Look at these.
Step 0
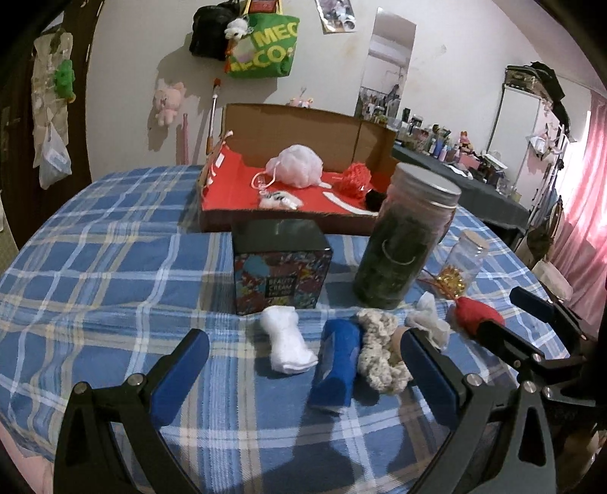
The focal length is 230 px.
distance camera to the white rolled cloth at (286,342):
145mm.
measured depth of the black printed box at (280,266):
155mm.
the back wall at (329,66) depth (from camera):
958mm.
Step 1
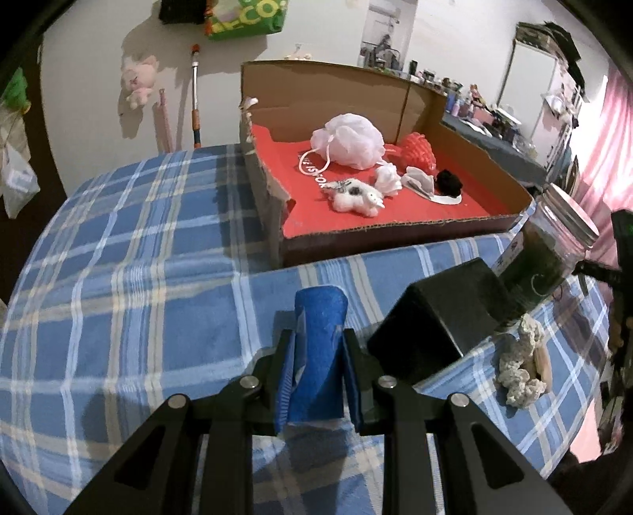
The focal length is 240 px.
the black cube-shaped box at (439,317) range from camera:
92mm.
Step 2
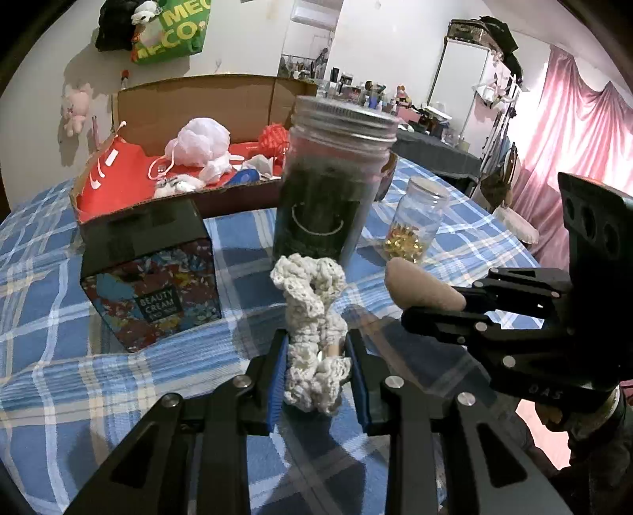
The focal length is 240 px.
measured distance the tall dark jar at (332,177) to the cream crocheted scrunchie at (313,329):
73mm.
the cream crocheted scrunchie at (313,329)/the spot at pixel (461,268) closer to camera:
The cream crocheted scrunchie at (313,329).
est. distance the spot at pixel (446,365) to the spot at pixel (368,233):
154mm.
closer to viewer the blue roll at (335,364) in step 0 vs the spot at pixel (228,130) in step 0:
The blue roll at (335,364) in step 0.
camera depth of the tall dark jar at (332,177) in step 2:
111mm.
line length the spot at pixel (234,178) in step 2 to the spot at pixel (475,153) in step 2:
2094mm.
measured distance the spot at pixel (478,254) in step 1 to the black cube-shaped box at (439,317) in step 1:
189mm.
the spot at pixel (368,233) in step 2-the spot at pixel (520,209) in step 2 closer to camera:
The spot at pixel (368,233) in step 2.
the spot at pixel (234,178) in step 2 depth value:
241mm.
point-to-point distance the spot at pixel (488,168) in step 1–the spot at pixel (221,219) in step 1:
391mm.
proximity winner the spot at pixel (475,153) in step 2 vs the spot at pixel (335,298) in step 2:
The spot at pixel (335,298) in step 2.
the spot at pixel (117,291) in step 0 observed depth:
165mm.
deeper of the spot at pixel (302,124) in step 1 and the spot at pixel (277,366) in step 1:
The spot at pixel (302,124) in step 1.
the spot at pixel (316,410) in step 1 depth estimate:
95mm.
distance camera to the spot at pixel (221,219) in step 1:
209mm.
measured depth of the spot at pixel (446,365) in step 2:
149mm.
